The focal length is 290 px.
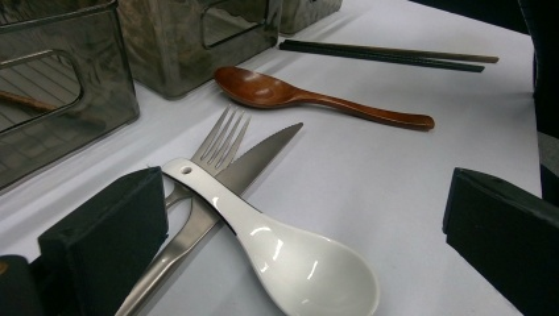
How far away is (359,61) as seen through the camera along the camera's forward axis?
12.22 inches

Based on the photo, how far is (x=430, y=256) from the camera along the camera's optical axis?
159 mm

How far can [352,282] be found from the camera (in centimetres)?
12.5

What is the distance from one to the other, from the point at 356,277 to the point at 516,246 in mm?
72

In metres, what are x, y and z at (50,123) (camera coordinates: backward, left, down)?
(-0.153, 0.124, -0.019)

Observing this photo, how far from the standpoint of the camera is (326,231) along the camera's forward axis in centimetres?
16.1

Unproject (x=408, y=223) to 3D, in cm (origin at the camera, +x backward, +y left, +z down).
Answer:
(-17.2, -7.7, 3.9)

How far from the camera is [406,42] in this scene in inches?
14.26

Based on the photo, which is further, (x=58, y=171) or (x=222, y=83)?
(x=222, y=83)

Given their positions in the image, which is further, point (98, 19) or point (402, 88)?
point (402, 88)

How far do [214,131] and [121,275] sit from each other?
146 millimetres

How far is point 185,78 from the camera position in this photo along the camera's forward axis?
217 mm

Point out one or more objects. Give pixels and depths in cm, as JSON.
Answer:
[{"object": "white ceramic spoon", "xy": [290, 257], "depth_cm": 13.6}, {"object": "steel fork", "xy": [219, 140], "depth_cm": 20.0}]

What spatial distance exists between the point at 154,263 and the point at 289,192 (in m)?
0.082

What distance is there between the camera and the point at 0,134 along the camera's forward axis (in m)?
0.136

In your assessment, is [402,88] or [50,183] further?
[402,88]

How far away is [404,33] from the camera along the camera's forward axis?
0.382 m

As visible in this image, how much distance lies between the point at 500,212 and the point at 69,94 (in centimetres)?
25.8
